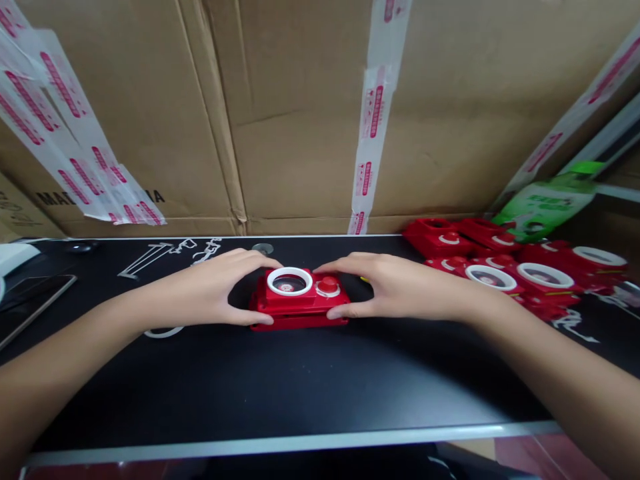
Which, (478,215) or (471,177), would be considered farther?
(478,215)

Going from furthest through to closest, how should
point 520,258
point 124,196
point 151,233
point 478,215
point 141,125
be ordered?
1. point 478,215
2. point 520,258
3. point 151,233
4. point 124,196
5. point 141,125

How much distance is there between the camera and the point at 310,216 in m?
0.45

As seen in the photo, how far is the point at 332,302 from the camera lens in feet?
0.83

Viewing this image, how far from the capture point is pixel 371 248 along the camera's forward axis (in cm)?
55.4

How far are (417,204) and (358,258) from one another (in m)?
0.31

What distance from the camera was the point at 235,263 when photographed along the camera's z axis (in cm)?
22.1

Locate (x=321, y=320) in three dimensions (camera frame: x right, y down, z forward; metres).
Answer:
(0.001, 0.137, 0.272)

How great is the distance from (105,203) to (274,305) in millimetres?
431

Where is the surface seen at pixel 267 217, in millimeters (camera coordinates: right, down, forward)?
(-117, -63, 444)

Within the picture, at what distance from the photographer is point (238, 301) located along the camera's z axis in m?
0.26

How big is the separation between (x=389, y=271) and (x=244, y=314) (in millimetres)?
162

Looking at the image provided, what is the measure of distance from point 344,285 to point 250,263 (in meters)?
0.14

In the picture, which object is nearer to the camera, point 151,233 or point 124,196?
point 124,196

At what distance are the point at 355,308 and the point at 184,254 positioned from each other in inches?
13.38

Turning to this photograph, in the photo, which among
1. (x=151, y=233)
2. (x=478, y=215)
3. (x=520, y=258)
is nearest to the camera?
(x=151, y=233)

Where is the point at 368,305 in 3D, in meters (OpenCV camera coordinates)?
(0.050, 0.092, 0.231)

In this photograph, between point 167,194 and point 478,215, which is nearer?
point 167,194

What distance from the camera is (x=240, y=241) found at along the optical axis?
445mm

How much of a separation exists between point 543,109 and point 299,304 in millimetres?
533

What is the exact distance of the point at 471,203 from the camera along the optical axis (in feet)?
1.67

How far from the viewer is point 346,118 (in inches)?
13.15

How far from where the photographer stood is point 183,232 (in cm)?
43.4
